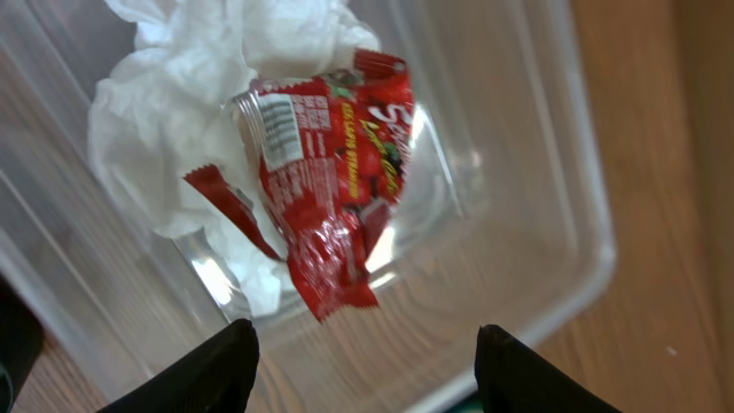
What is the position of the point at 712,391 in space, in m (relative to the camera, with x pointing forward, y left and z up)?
(0.391, -0.363, -0.194)

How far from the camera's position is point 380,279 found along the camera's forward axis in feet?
0.800

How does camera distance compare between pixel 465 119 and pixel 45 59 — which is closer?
pixel 45 59

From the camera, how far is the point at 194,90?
0.154 metres

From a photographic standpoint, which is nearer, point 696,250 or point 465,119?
point 465,119

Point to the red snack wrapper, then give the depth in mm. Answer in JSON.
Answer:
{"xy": [334, 195], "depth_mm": 183}

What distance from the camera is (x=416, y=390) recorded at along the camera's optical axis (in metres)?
0.269

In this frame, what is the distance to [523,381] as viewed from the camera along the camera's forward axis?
6.9 cm

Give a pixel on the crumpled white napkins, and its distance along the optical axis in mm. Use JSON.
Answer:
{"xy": [173, 127], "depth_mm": 161}

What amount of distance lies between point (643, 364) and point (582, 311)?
0.109m

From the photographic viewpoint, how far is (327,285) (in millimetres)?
192

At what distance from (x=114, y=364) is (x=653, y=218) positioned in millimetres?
407

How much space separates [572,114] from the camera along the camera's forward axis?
270mm

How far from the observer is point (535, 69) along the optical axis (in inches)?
9.99

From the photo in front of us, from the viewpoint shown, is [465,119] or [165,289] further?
[465,119]

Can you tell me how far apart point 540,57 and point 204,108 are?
0.219 metres

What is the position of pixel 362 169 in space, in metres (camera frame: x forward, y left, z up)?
(0.171, 0.003, 0.018)

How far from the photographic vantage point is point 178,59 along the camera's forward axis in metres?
0.144

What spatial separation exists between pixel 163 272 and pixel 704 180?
0.423 meters
